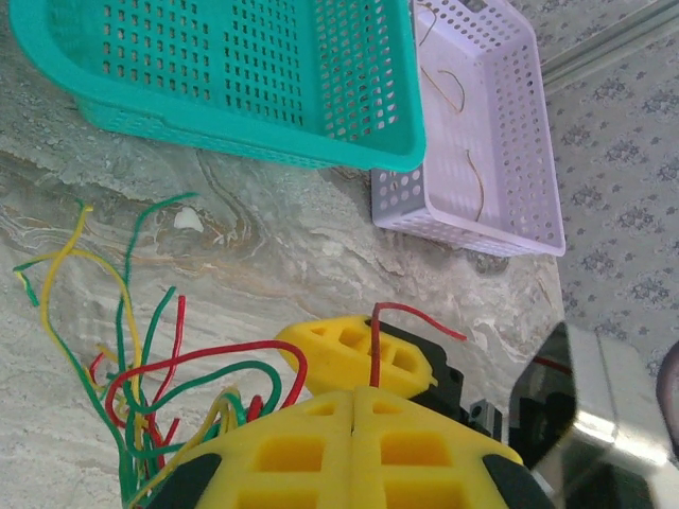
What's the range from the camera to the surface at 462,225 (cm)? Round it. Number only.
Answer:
38
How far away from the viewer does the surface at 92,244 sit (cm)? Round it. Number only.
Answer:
27
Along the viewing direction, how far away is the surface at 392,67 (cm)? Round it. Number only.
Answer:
35
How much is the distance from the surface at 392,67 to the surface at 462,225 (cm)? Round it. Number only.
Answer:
15
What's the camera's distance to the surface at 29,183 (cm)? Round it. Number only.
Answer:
25
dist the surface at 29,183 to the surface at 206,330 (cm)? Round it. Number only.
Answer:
14
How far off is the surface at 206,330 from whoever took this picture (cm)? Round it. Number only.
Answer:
30
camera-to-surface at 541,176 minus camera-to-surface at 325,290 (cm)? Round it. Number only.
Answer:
16
